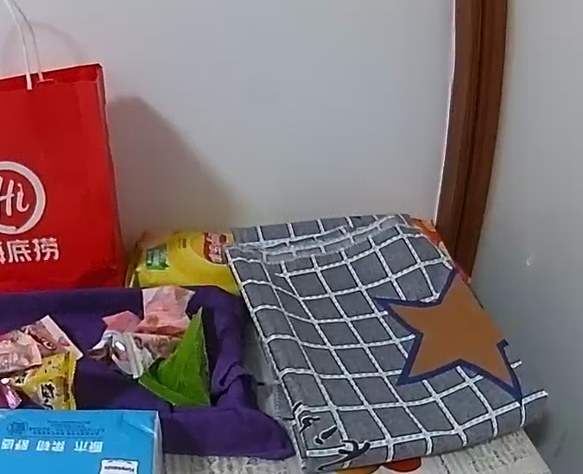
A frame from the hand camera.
Q1. What depth would a depth sensor at the camera report for pixel (x=425, y=406), in mm? A rough figure will do. Spell it out.
A1. Four hundred sixty-eight millimetres

Q2. Depth order question: does pixel (x=380, y=48) come after pixel (x=232, y=365) going away from the camera?
A2. Yes

Q3. Could you figure out which of pixel (x=389, y=337) and pixel (x=130, y=165) is farther away?
A3. Pixel (x=130, y=165)

Q4. Report the depth value at pixel (x=267, y=44). [mm] A rough figure will do. Spell it out.
A4. Six hundred twenty-one millimetres

Q5. Please tell me the depth of pixel (x=144, y=54) as seen from the camera. [mm] A rough figure will do. Spell it out.
A5. Five hundred eighty-six millimetres

Q6. What's the distance between pixel (x=232, y=365) and pixel (x=389, y=337), in mm? A rough figure will do. Spell it out.
A6. One hundred eighty millimetres

Q7. Checking: how far is pixel (x=130, y=165) from pixel (x=267, y=44), in mm? A rough figure will do. Spell it out.
A7. Two hundred twenty-seven millimetres

